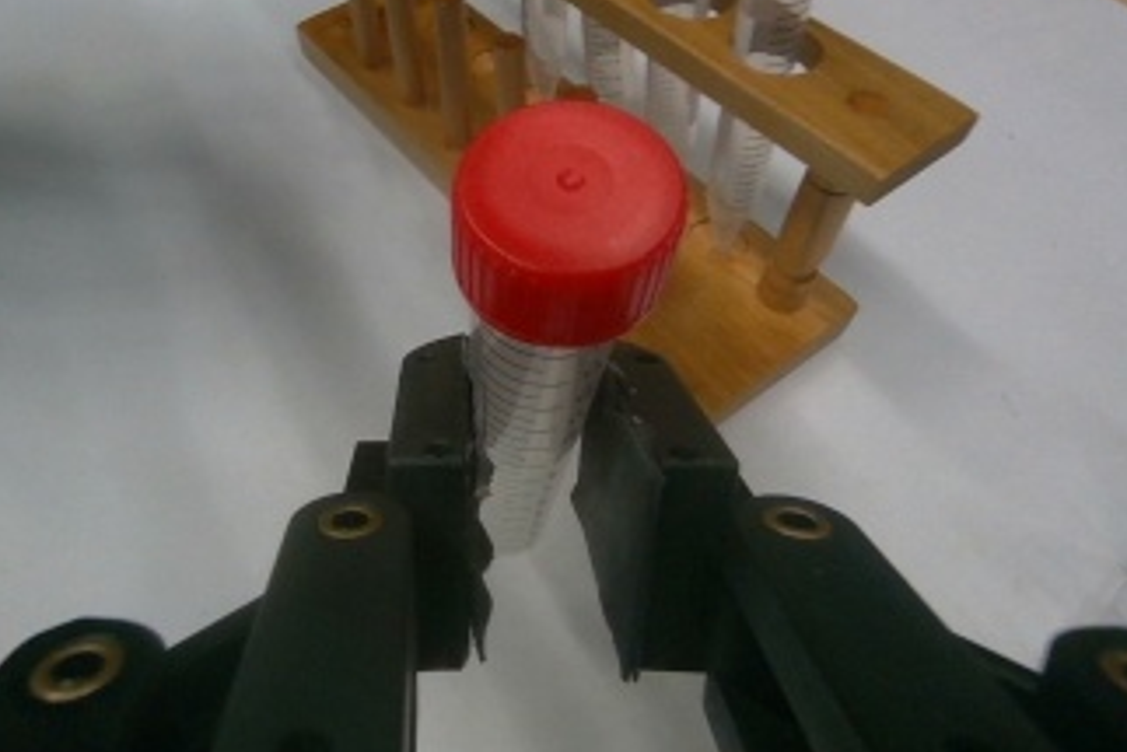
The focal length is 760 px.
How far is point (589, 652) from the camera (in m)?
0.193
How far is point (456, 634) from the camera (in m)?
0.080
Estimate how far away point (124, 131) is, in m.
0.314
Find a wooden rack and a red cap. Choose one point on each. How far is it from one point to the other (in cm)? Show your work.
Wooden rack: pixel (407, 47), depth ≈ 27.0 cm
Red cap: pixel (572, 183), depth ≈ 5.7 cm
Gap in the image plane ≈ 10.2 cm
Depth gap = 27.0 - 5.7 = 21.3 cm
Straight-line distance = sqrt(gap in the image plane^2 + depth gap^2) = sqrt(10.2^2 + 21.3^2) = 23.6 cm
